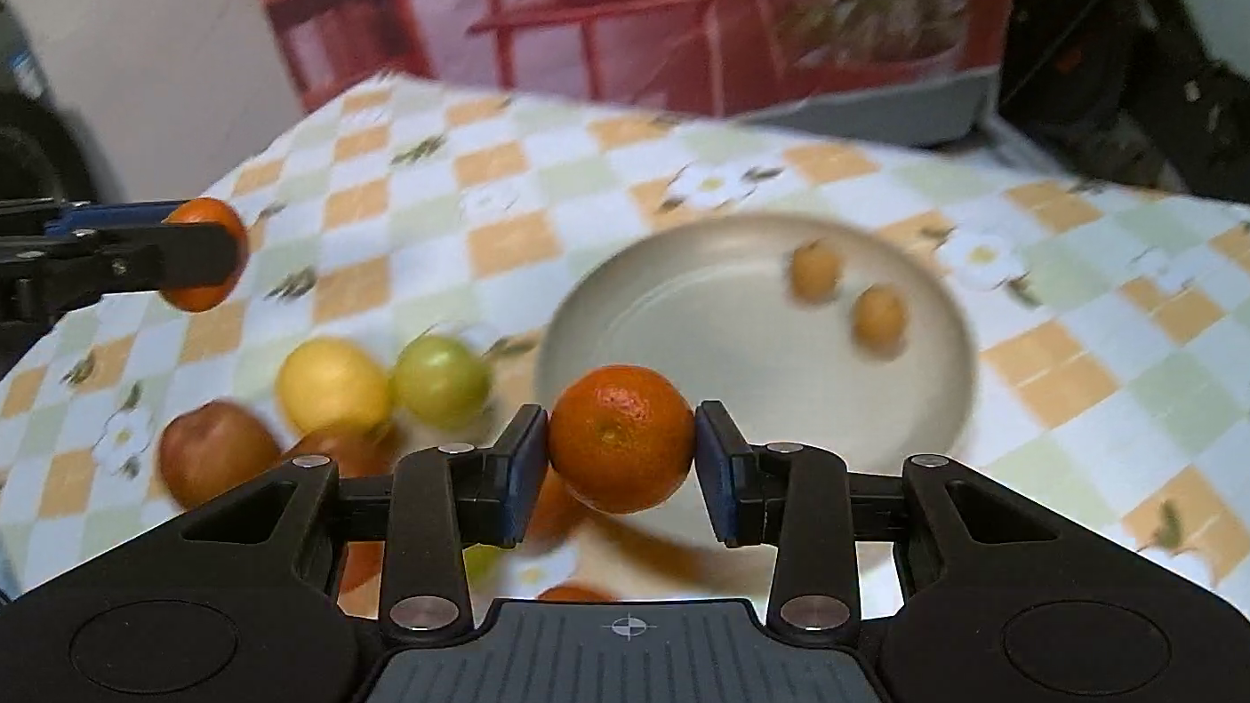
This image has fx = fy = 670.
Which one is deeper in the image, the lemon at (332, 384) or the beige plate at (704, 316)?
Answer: The beige plate
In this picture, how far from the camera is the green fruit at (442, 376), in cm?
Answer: 28.3 centimeters
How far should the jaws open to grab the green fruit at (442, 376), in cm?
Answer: 4.6 centimeters
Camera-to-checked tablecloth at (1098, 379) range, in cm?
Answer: 25.6 centimeters
